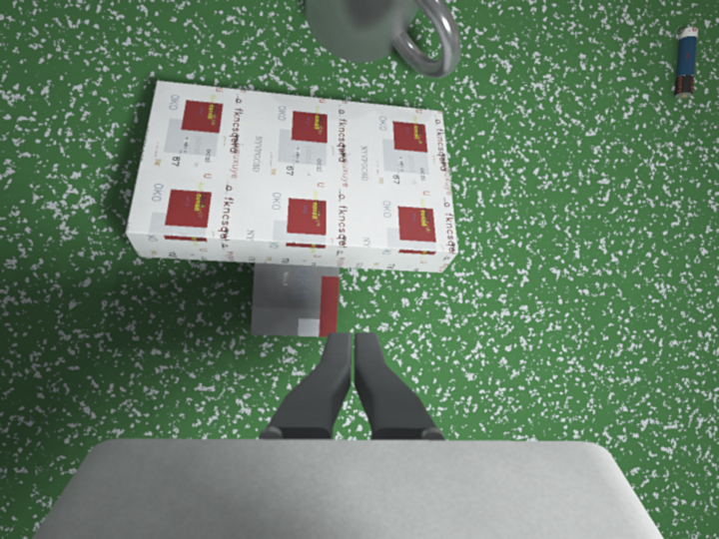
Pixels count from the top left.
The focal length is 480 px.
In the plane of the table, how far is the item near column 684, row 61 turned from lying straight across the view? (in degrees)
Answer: 85
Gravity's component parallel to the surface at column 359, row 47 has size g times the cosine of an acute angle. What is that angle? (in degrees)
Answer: 0
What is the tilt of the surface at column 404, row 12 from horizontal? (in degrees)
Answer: 89
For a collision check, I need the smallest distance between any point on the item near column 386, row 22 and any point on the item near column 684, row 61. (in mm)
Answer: 173
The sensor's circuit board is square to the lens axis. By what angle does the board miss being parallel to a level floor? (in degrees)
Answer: 9
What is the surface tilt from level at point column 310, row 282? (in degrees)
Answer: 0
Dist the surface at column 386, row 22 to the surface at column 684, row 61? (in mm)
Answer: 214
